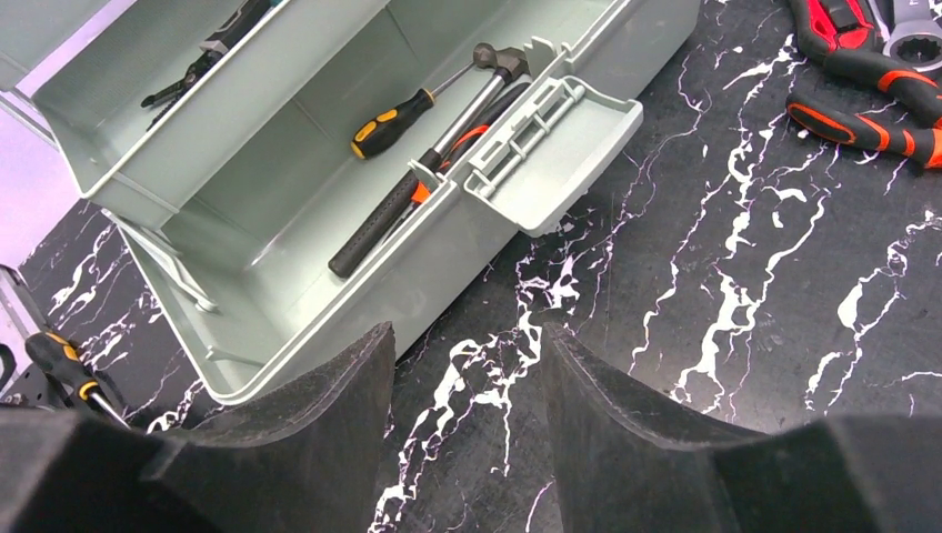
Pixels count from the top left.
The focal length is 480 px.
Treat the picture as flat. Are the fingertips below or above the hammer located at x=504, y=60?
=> The fingertips appear below the hammer located at x=504, y=60 in the picture.
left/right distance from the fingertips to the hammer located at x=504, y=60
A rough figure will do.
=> Relative to the jaws, the side-to-side position of the hammer located at x=504, y=60 is 34 mm to the right.
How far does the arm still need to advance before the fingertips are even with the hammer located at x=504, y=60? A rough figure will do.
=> The approach depth from the fingertips to the hammer located at x=504, y=60 is about 319 mm.
